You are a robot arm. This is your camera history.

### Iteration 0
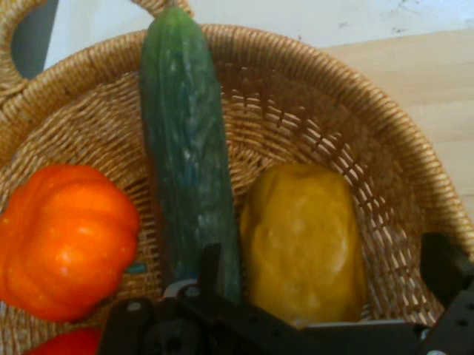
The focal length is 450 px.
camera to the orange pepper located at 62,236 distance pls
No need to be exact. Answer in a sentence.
The range from the camera to the orange pepper located at 62,236 is 0.20 m.
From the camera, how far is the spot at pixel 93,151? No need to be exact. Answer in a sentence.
The depth of the spot at pixel 93,151 is 0.27 m.
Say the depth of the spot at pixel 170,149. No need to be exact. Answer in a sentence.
Measured from the camera, the spot at pixel 170,149 is 0.19 m away.
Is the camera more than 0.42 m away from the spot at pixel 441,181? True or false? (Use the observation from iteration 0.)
false

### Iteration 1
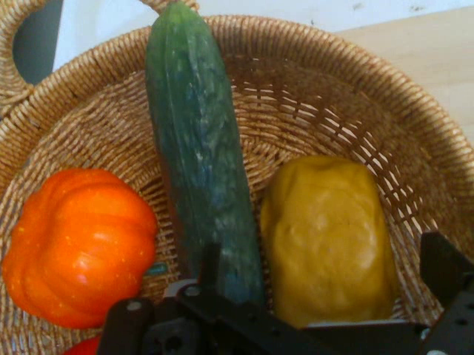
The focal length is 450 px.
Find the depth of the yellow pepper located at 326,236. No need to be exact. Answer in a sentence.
Relative to the camera, the yellow pepper located at 326,236 sits at a depth of 0.19 m.
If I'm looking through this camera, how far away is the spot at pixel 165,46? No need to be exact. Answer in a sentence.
The distance between the camera and the spot at pixel 165,46 comes out to 0.18 m.
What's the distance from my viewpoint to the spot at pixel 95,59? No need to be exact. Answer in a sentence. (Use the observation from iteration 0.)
The spot at pixel 95,59 appears at a camera distance of 0.23 m.
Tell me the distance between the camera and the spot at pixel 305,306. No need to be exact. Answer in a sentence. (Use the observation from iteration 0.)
The distance from the camera to the spot at pixel 305,306 is 0.19 m.
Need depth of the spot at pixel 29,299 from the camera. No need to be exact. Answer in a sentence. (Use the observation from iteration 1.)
From the lens, the spot at pixel 29,299 is about 0.21 m away.
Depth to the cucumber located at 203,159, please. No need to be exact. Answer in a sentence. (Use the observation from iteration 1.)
The camera is separated from the cucumber located at 203,159 by 0.19 m.
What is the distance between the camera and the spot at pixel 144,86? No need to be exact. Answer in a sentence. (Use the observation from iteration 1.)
The distance between the lens and the spot at pixel 144,86 is 0.24 m.
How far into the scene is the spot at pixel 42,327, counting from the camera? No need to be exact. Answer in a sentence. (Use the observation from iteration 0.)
Along the camera's viewing axis, the spot at pixel 42,327 is 0.26 m out.
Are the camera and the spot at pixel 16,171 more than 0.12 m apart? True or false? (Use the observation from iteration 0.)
true
